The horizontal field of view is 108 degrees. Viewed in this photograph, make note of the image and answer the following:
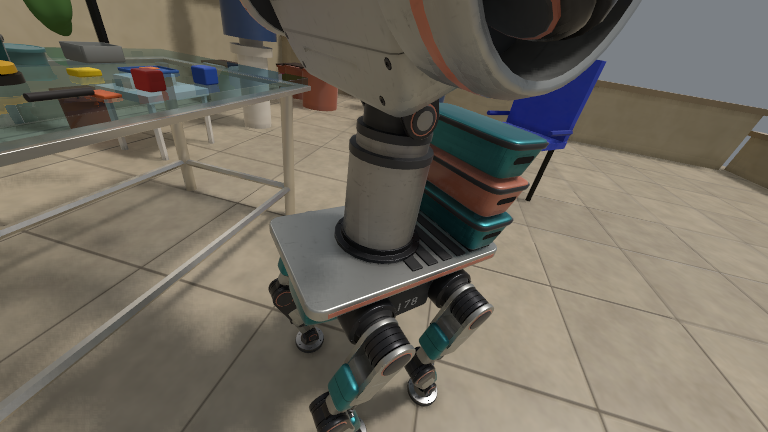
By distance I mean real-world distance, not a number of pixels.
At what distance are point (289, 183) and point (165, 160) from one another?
116.4cm

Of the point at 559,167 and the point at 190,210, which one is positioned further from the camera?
the point at 559,167

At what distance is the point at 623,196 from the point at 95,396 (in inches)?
147.68

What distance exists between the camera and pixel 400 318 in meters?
1.148

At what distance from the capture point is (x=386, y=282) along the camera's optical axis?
536 millimetres

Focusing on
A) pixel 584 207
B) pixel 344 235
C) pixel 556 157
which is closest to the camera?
pixel 344 235

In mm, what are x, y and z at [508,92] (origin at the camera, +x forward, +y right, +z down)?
(188, 83, -82)

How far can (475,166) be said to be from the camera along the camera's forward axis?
590 millimetres

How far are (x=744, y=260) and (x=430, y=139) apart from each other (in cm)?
291.8

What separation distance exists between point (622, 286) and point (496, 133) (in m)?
1.583

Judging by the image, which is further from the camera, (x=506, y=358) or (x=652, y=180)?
(x=652, y=180)

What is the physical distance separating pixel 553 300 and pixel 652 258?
1045 mm

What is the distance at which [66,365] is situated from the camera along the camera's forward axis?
0.669 metres

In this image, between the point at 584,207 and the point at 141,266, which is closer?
the point at 141,266

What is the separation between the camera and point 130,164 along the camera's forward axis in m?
1.880

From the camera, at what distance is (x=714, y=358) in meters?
1.210

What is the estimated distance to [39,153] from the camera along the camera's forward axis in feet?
1.590

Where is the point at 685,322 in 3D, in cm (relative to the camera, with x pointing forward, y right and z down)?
(137.3, 146.5, 51.8)

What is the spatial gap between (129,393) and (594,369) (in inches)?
61.06

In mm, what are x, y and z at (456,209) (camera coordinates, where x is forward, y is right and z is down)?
(638, 164, -15)

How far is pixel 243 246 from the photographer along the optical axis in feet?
4.499

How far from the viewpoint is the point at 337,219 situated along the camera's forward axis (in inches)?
27.20

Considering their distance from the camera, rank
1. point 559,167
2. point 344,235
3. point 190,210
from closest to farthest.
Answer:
point 344,235, point 190,210, point 559,167
